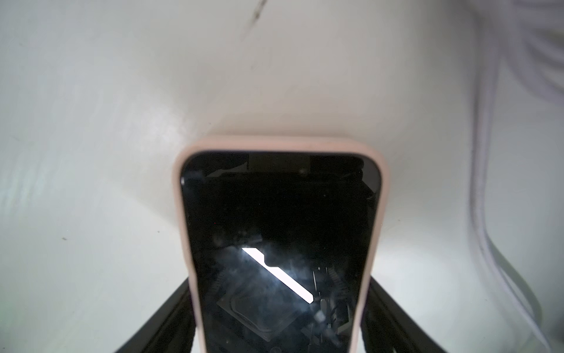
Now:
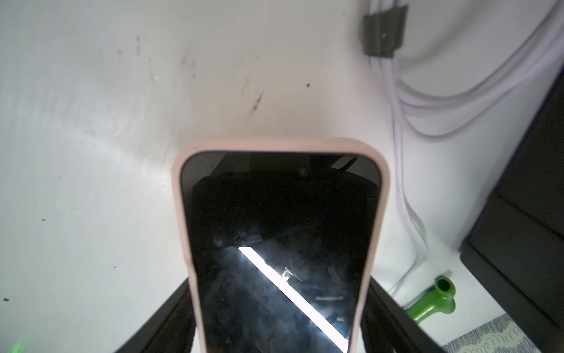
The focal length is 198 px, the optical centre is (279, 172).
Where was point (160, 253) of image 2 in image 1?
[117, 231]
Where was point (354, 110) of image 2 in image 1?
[411, 40]
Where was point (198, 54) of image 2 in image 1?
out of view
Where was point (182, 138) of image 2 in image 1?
[148, 51]
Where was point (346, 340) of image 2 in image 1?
moved
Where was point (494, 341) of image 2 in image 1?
out of view
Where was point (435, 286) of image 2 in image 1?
out of view
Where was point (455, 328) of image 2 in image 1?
out of view
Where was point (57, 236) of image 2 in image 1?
out of view
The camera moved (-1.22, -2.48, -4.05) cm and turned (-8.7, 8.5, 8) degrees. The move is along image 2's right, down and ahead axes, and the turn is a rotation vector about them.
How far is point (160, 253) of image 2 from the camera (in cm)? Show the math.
In image 1: (117, 231)
Lens distortion: small
With the camera's turn undone = (117, 231) rotated by (8.7, -8.5, -8) degrees = (80, 231)
Parallax in x = 80 - 160 = -80 px
Pixels from centre = 80 - 279 = -199 px
Depth = (focal length * move right - pixels from centre * move ahead) / parallax = (198 * (-1.22) - (-199) * (-4.05)) / (-80) = (-241.56 - 805.95) / (-80) = -1047.51 / (-80) = 13.1 cm
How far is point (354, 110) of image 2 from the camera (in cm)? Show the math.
In image 1: (411, 40)
Lens distortion: small, but non-square pixels can throw off triangulation
Depth: about 10.3 cm
